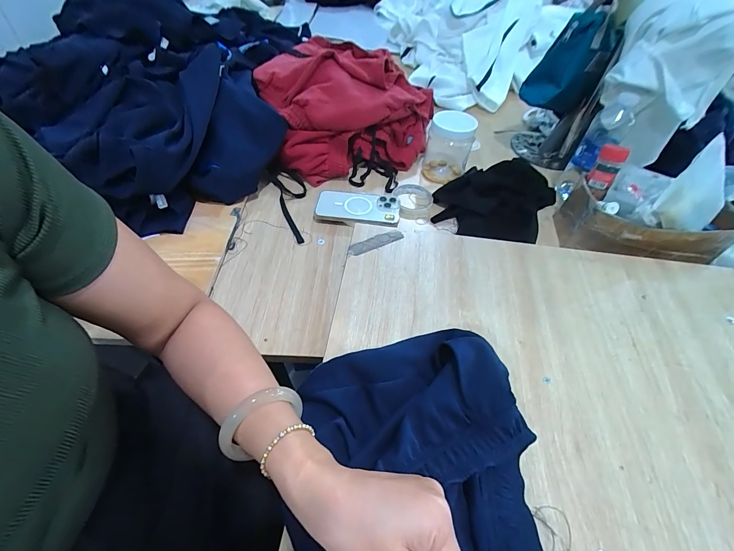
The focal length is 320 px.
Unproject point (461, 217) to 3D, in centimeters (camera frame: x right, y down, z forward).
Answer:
(18.9, -11.4, 64.8)

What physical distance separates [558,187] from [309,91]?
1.869 ft

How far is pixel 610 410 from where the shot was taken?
1.260 ft

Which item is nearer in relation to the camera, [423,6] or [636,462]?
[636,462]

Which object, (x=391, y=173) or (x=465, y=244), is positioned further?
(x=391, y=173)

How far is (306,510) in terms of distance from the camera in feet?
0.68

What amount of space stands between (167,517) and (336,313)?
28.4cm

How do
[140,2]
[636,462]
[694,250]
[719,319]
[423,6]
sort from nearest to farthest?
[636,462] → [719,319] → [694,250] → [140,2] → [423,6]

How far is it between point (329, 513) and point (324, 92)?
2.273 ft

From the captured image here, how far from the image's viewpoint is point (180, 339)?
0.991 ft

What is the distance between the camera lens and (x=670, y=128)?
601mm

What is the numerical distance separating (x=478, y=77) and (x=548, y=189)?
45.1 centimetres

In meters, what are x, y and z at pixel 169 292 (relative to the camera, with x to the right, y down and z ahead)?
(-0.181, 0.016, 0.298)

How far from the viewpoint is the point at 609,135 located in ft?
2.06

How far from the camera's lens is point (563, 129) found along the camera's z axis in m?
0.79

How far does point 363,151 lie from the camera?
2.357 feet

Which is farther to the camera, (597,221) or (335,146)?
(335,146)

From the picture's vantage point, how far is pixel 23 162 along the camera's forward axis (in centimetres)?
18.6

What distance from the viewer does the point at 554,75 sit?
68.2 cm

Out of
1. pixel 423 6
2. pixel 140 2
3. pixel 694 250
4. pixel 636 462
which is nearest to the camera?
pixel 636 462

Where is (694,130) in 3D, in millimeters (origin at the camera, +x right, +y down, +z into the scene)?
(616, -273, 611)

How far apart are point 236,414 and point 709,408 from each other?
0.53 meters

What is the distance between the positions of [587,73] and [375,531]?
2.775 ft
